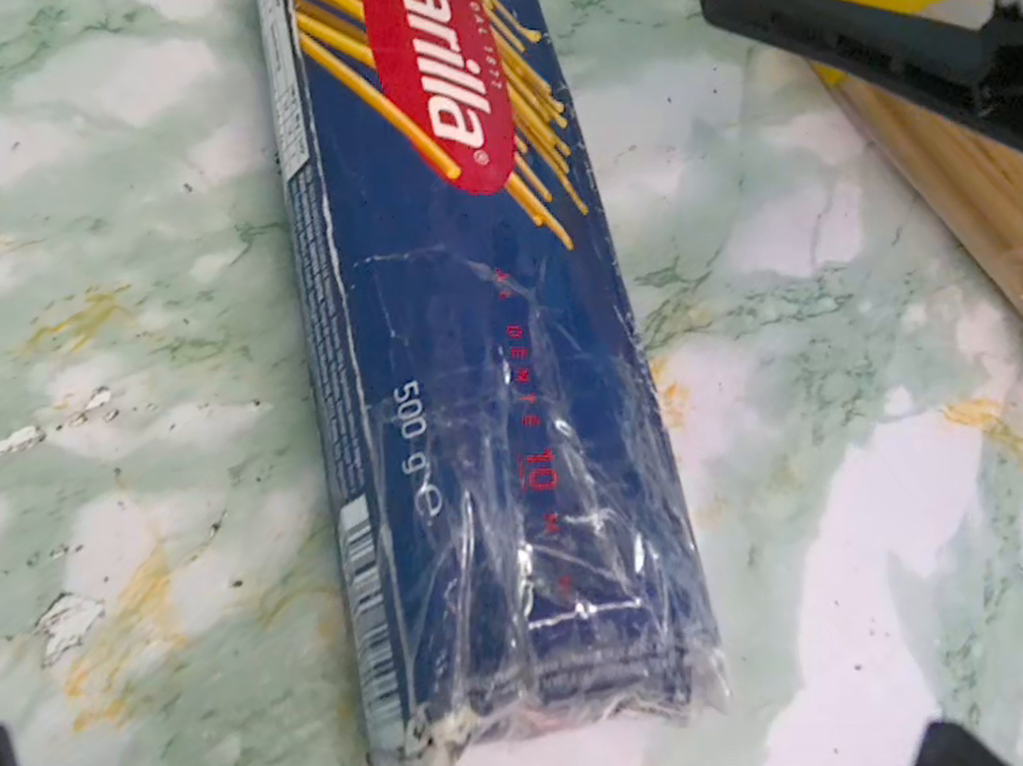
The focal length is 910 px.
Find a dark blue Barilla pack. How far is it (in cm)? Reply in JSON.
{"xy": [533, 615], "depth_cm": 15.4}
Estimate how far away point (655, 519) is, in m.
0.171
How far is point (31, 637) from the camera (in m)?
0.168
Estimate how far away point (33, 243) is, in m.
0.203
